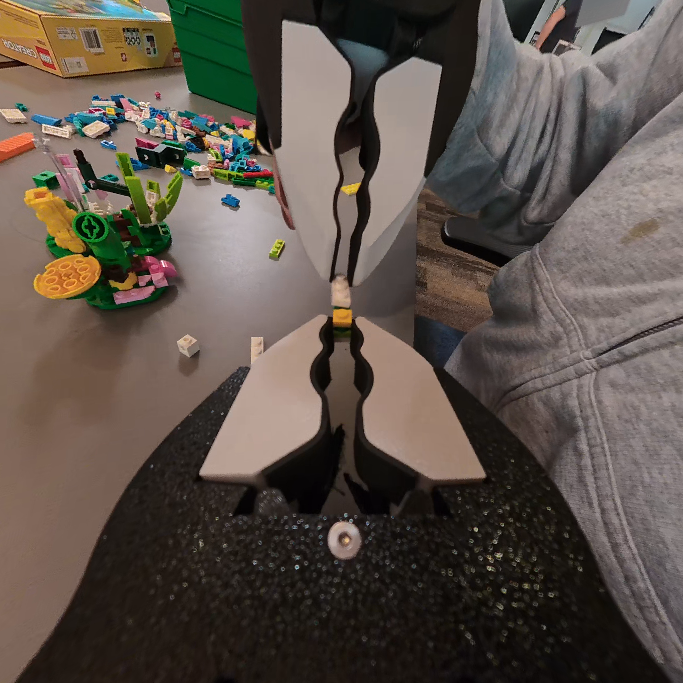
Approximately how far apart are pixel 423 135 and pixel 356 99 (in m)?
0.044

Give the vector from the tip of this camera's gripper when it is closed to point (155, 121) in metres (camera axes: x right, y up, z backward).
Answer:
(-0.233, 0.265, -0.215)

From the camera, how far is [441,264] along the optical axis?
170.7 centimetres

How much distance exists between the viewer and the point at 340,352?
208 millimetres

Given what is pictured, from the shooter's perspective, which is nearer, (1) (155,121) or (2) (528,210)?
(2) (528,210)

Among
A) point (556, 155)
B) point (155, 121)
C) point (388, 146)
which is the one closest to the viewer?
point (388, 146)

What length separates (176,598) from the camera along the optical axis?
43mm

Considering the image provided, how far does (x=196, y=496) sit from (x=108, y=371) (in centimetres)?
14.6

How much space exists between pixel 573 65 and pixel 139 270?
1.216ft

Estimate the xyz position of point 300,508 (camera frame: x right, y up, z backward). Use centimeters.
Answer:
(-2.0, -8.2, -14.2)

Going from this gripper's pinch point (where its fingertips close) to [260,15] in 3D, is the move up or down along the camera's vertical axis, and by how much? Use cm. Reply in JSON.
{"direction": "up", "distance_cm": 10.5}

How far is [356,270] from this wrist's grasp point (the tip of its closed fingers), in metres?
0.026

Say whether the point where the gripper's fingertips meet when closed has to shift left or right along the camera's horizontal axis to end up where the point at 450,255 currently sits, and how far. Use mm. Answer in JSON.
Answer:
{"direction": "right", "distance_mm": 678}

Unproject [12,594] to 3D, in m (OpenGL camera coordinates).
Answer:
(-0.120, -0.092, -0.104)

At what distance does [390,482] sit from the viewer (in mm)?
70

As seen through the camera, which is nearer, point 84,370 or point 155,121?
point 84,370

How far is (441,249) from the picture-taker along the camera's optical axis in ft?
5.956

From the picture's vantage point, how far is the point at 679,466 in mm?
113

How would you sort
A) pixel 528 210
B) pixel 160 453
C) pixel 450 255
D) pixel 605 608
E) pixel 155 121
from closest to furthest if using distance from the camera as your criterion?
pixel 605 608 → pixel 160 453 → pixel 528 210 → pixel 155 121 → pixel 450 255

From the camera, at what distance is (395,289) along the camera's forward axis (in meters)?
0.271

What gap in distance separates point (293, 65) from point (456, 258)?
1.882 m

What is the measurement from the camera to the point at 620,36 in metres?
2.935

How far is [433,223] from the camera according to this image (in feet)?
6.637

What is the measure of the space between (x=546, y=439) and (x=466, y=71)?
0.191 metres

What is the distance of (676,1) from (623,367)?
0.261 m

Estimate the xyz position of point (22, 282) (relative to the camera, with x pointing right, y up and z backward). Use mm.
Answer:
(-207, 38, -186)

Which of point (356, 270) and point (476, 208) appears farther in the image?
point (476, 208)
